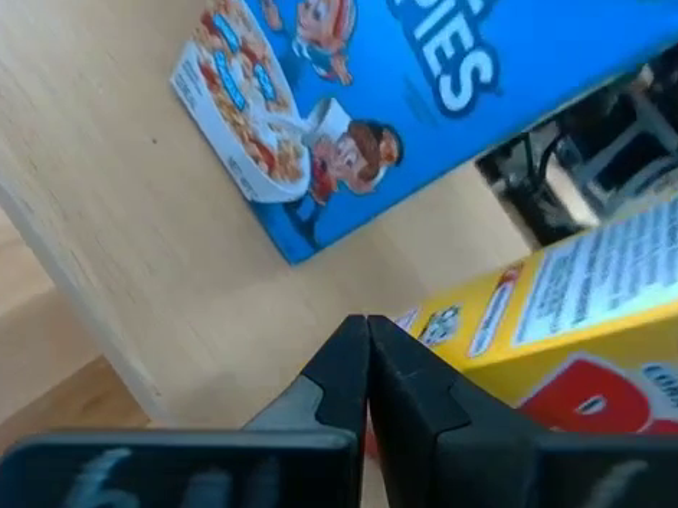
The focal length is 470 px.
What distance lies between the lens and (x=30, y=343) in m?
0.227

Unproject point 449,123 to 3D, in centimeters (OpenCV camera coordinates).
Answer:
(2.3, -2.8, 9.9)

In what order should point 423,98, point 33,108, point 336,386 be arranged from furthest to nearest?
1. point 33,108
2. point 423,98
3. point 336,386

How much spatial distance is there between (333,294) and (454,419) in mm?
100

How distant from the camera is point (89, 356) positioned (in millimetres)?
241

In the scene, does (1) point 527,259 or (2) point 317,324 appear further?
(2) point 317,324

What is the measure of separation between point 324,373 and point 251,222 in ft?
0.283

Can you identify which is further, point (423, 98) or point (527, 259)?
point (527, 259)

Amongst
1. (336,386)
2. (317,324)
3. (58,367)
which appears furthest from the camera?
(58,367)

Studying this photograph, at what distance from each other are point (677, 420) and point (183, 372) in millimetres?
106

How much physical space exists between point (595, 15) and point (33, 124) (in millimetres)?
131

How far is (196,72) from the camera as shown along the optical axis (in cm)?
13.9

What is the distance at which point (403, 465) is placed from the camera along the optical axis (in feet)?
0.241

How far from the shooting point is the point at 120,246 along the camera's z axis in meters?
0.123

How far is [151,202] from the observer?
13.3 centimetres

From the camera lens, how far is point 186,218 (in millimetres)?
137

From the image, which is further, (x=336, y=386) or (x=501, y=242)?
(x=501, y=242)

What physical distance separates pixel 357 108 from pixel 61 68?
0.292 ft

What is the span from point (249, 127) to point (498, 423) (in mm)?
106

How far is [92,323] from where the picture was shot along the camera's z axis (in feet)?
0.375

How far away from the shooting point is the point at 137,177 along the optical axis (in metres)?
0.133

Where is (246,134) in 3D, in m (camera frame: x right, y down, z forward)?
(-0.027, -0.035, 0.137)

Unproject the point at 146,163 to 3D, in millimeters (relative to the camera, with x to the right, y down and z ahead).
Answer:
(-57, -27, 136)
